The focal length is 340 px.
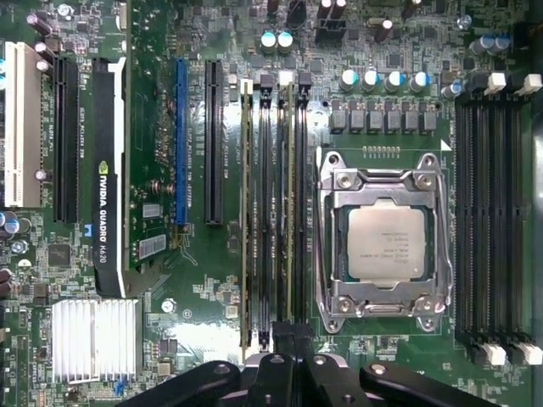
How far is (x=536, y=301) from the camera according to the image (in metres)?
0.193

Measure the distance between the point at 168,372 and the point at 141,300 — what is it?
4.3 centimetres

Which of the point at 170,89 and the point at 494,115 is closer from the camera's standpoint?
the point at 170,89

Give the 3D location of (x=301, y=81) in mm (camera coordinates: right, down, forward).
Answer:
(16, -65, 173)

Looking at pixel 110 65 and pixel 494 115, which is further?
pixel 494 115

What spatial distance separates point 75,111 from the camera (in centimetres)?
18.7

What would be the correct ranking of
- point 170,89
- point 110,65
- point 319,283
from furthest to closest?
point 319,283 > point 170,89 > point 110,65

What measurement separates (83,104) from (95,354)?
137 mm

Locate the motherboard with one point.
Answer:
(195, 279)

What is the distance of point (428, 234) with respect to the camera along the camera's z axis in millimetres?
191

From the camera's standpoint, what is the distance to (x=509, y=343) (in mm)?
181

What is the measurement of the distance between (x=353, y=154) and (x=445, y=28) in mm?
94

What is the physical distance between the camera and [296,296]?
189 mm

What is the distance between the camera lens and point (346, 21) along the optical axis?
19.3 cm

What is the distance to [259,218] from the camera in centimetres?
18.9

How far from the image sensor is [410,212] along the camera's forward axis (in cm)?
18.6

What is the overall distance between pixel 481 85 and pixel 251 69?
124mm

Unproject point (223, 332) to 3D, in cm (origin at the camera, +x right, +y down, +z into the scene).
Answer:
(-2.6, 7.0, 19.0)
